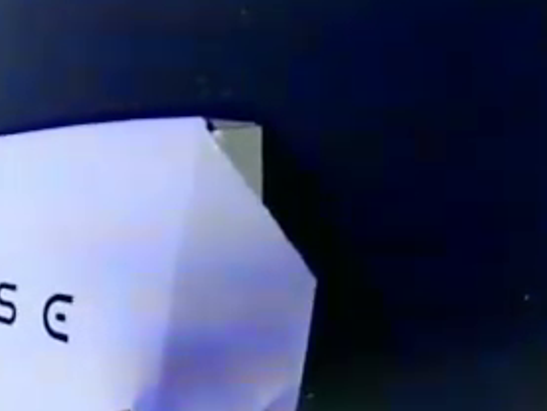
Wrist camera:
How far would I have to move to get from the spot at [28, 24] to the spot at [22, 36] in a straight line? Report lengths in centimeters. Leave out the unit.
0.7
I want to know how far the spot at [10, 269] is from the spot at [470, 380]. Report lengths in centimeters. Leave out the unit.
19.1
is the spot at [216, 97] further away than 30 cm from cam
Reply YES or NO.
NO
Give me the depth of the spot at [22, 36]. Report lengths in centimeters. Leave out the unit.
16.9
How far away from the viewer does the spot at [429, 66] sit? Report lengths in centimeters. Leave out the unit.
12.8
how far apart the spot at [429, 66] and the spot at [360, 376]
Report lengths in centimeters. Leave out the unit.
12.1
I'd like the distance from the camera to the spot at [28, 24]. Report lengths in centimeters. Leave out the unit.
16.6
